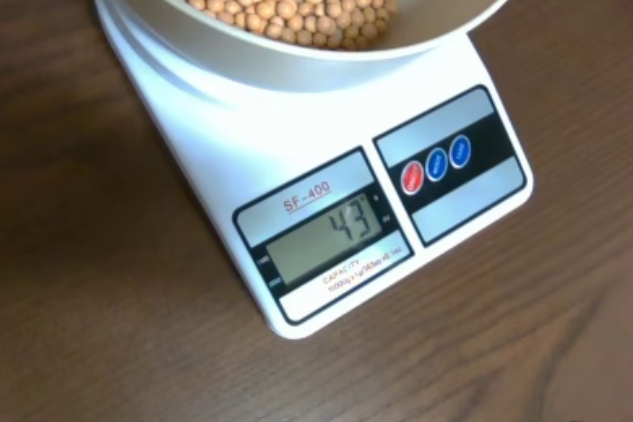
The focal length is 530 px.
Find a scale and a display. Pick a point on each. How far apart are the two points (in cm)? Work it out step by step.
Scale: pixel (349, 179), depth: about 23.2 cm
Display: pixel (346, 224), depth: about 23.1 cm
Offset across the image: about 2.0 cm
Depth offset = 23.2 - 23.1 = 0.1 cm
Distance = sqrt(offset across the image^2 + depth offset^2) = sqrt(2.0^2 + 0.1^2) = 2.0 cm
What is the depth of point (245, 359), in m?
0.23
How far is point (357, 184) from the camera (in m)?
0.23
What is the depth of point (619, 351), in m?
0.28
